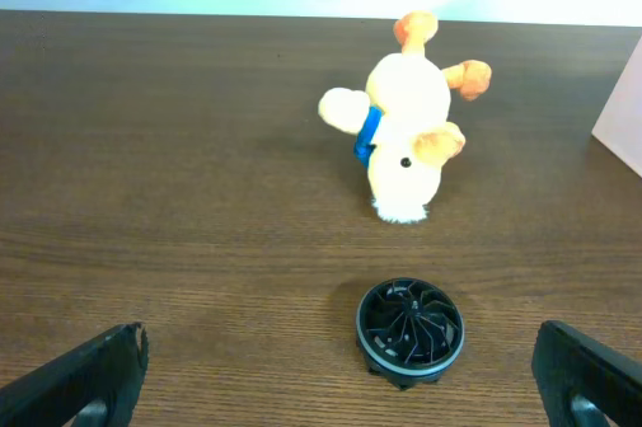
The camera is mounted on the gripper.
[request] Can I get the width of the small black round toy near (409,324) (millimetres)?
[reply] 50 millimetres
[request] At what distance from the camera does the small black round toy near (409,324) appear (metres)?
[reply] 0.196 metres
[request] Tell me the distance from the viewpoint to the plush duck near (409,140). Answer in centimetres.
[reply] 26.7 centimetres
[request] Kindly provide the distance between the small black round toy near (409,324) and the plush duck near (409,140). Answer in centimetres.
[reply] 12.1 centimetres
